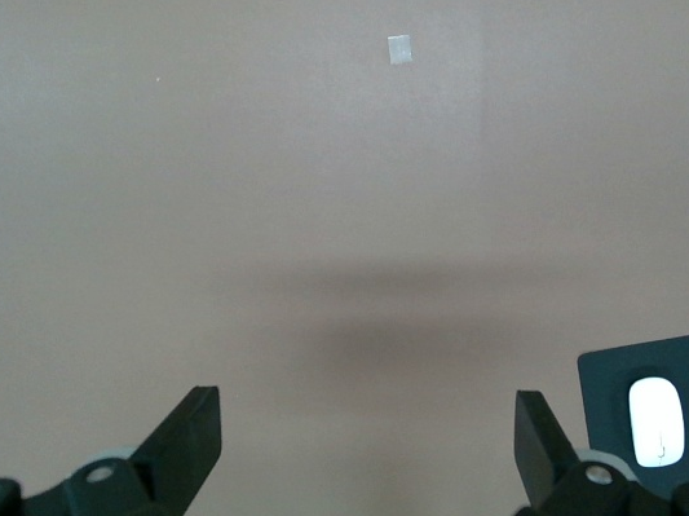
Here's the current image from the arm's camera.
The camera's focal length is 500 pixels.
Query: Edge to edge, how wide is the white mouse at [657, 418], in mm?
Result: I'd say 60 mm.
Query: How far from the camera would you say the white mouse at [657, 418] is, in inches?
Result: Close to 23 in.
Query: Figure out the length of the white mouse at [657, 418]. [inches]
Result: Looks like 4 in.
